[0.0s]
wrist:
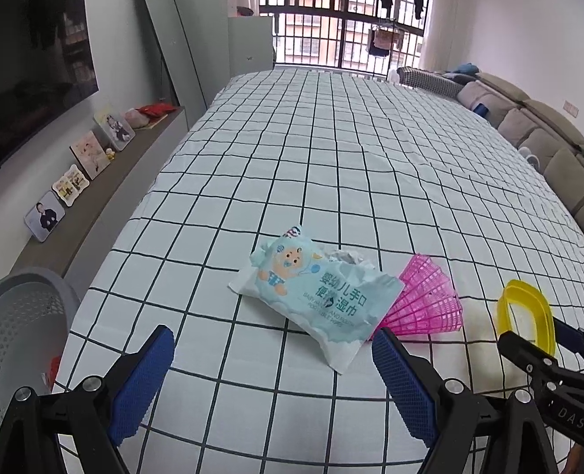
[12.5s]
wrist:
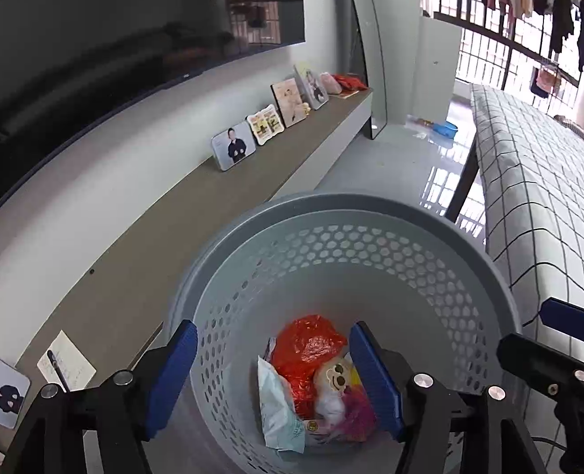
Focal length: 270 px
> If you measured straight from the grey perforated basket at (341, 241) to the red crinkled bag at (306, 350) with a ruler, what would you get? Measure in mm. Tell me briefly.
Looks like 139 millimetres.
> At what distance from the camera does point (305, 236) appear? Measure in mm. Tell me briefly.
Roughly 260 millimetres from the viewpoint.
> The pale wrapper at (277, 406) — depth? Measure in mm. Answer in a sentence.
It's about 240 millimetres away.
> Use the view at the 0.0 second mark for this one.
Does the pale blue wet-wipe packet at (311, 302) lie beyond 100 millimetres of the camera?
Yes
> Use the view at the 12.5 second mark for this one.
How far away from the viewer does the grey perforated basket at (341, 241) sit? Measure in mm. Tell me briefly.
About 275 millimetres from the camera.
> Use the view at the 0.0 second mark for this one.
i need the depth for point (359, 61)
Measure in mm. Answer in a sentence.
Its depth is about 3240 millimetres.
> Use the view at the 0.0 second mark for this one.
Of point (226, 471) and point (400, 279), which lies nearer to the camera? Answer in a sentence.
That would be point (226, 471).
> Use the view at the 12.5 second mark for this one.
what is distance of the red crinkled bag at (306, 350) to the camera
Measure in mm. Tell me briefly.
308 millimetres from the camera.
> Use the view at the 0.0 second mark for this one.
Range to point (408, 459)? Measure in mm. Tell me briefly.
Somewhere near 123 millimetres.
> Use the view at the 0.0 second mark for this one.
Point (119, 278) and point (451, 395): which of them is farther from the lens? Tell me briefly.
Looks like point (119, 278).
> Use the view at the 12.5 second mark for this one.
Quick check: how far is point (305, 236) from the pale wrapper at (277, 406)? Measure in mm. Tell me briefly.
About 176 millimetres apart.
